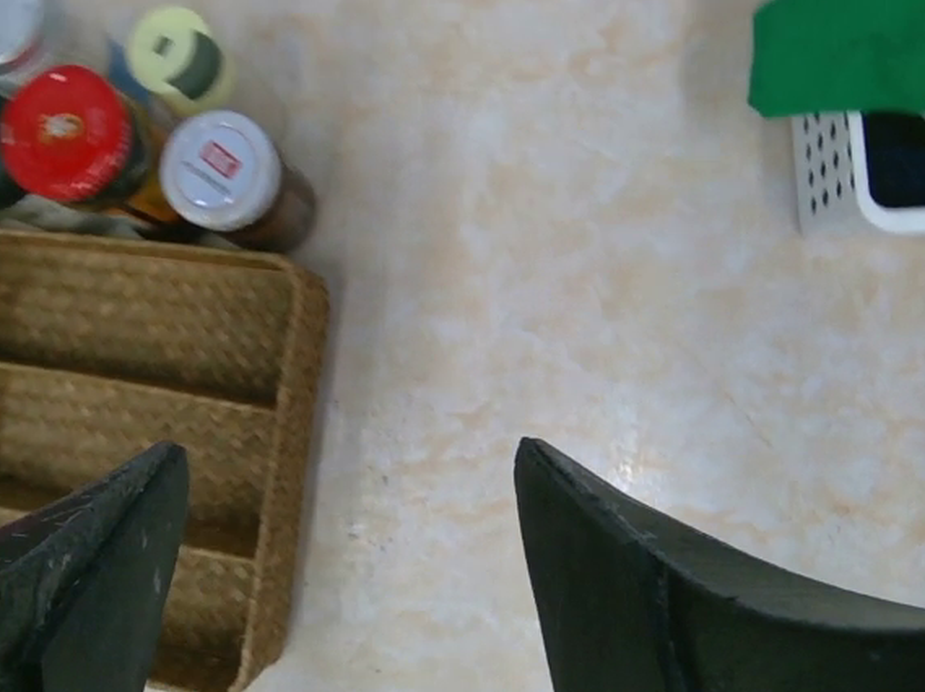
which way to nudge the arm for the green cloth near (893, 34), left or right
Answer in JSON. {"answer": "right"}
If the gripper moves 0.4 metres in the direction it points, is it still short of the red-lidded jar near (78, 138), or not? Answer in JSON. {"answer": false}
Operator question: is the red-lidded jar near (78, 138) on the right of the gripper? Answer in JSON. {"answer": false}
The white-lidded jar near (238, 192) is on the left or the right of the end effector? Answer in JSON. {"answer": "left"}
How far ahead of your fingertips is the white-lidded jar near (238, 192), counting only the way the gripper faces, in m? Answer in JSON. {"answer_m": 0.217}
